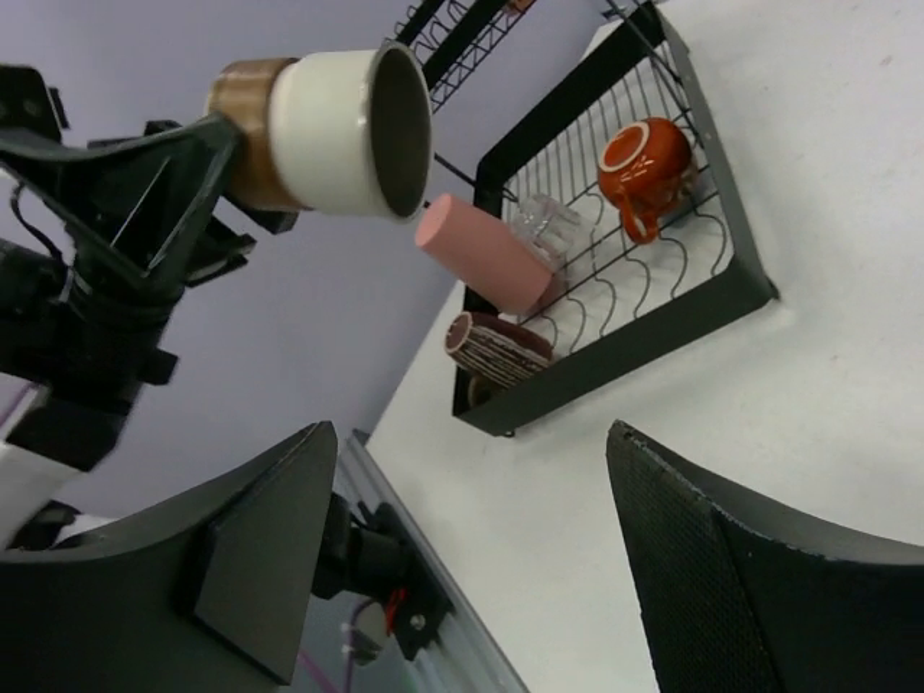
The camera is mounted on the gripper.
1. From the camera's view, would pushing the striped brown cup on its right side make it slide toward the orange-red mug?
no
2. Suppose the arm on whichever side of the frame is closer handles the orange-red mug. Is that the right-side arm?
yes
3. Would a line sliding down from the top of the photo reach the orange-red mug before the striped brown cup?
yes
4. Suppose I mirror this picture across its horizontal axis. Would the tray at pixel [724, 296] then appear on the right or left?
right
5. Would the tray at pixel [724, 296] get closer to the centre if the camera's view shifted right?
yes
